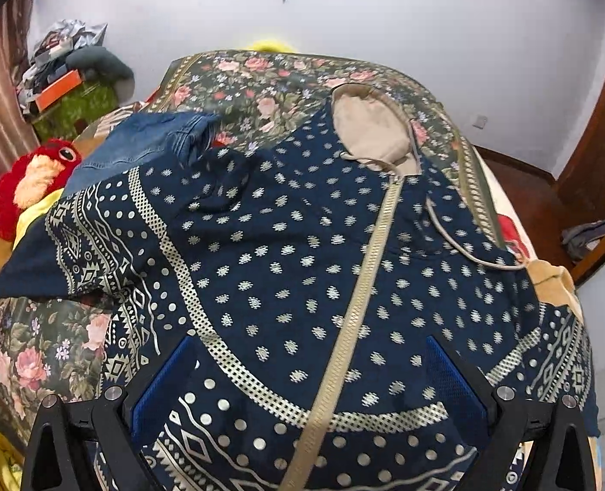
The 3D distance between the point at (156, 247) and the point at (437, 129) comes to 21.0 inches.
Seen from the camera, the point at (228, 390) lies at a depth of 6.3 inches.
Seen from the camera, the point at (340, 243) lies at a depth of 9.9 inches.
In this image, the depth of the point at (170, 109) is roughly 17.3 inches.
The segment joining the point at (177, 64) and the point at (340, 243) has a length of 24.0 inches.
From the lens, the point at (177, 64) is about 19.1 inches away.
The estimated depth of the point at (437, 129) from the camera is 17.9 inches.
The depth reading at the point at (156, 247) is 9.3 inches.
